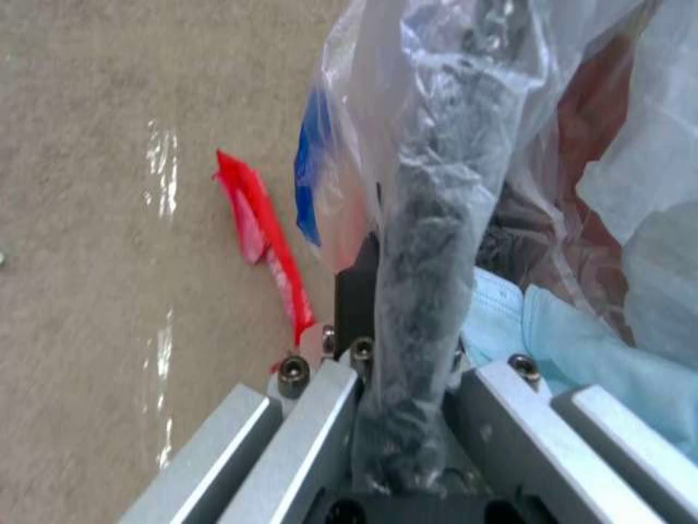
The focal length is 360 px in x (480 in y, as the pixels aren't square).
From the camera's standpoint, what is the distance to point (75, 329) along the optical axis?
45.9cm

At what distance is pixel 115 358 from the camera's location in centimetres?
45.6

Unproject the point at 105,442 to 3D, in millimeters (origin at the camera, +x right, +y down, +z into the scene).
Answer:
(-296, 164, 430)

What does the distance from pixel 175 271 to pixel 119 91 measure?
0.831 feet

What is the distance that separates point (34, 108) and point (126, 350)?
1.074ft

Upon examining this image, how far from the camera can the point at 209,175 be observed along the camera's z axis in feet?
1.781

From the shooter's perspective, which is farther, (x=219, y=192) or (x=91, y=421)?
(x=219, y=192)

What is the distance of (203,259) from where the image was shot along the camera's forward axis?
507 mm

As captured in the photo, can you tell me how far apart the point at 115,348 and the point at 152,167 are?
206 mm

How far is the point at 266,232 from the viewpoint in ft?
1.588

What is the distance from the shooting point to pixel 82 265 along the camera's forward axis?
48.2 cm

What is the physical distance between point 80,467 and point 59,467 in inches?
0.87

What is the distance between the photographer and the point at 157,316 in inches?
18.84

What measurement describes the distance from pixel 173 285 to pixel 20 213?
8.86 inches

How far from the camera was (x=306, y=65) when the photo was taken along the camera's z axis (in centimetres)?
62.5

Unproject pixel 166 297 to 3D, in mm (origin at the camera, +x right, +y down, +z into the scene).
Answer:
(-250, 35, 487)

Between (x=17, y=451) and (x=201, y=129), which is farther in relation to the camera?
(x=201, y=129)

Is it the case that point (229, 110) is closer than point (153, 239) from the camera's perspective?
No

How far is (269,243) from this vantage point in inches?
19.04

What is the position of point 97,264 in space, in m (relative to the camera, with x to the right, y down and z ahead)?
(-0.345, 0.001, 0.485)

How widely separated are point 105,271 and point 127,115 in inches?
7.65
